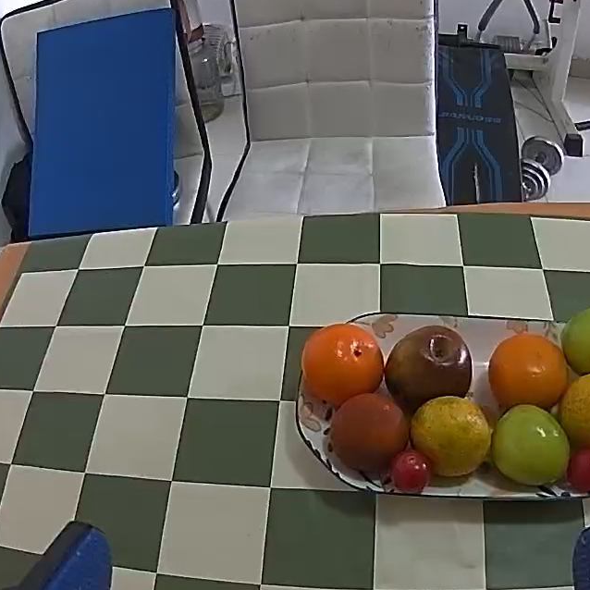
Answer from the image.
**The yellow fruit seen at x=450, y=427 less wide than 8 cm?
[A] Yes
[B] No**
[A] Yes

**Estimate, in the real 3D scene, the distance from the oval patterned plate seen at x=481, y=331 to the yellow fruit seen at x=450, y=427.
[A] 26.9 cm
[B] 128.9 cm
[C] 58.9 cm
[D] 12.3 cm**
[D] 12.3 cm

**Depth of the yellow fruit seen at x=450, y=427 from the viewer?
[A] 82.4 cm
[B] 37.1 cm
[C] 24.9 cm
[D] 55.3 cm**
[B] 37.1 cm

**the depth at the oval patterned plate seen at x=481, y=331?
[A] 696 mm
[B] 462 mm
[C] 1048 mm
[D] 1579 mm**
[B] 462 mm

